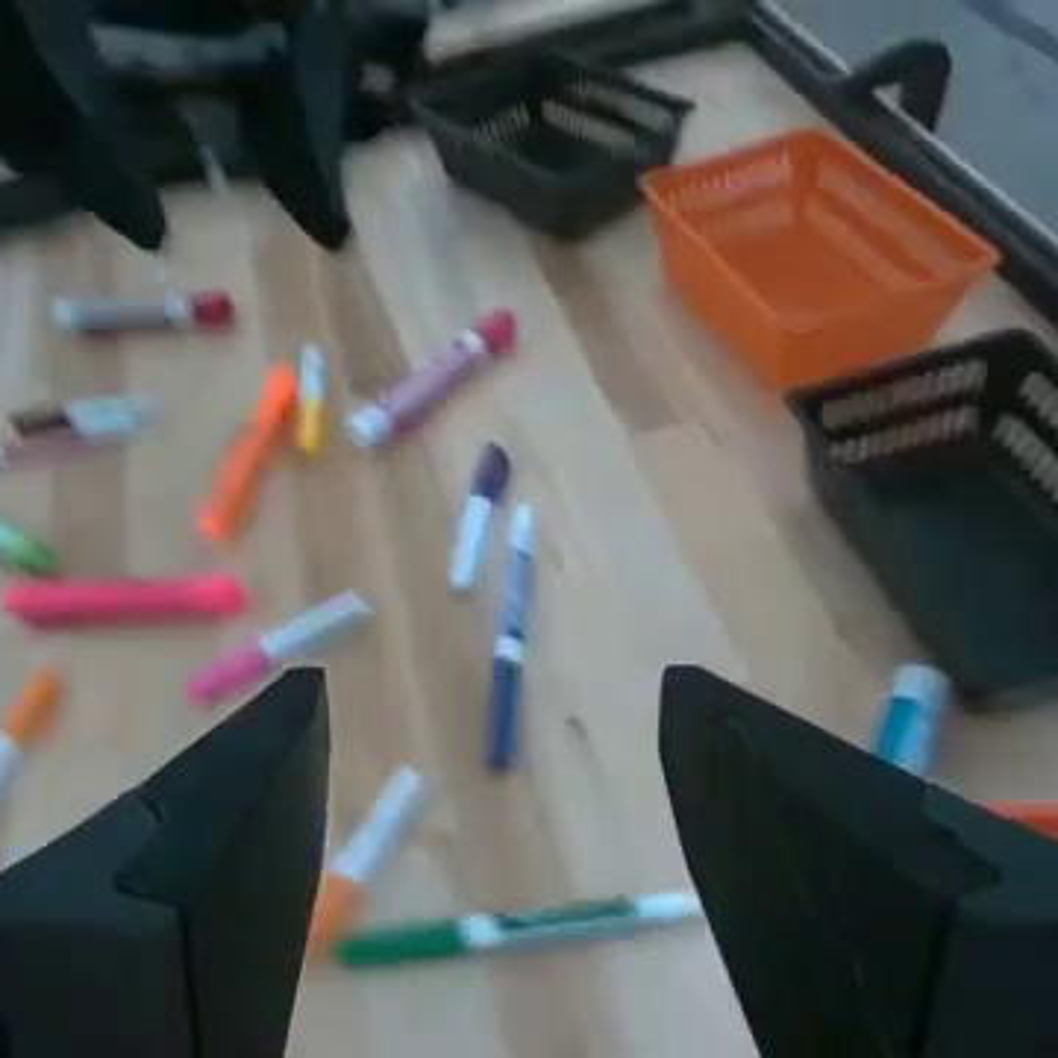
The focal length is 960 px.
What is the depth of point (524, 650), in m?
0.415
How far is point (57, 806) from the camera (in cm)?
40.6
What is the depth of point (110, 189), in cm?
25.6
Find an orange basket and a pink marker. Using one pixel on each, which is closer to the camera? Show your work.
Orange basket: pixel (821, 263), depth ≈ 54.6 cm
Pink marker: pixel (57, 603), depth ≈ 46.0 cm
Depths: 46.0 < 54.6
Answer: pink marker
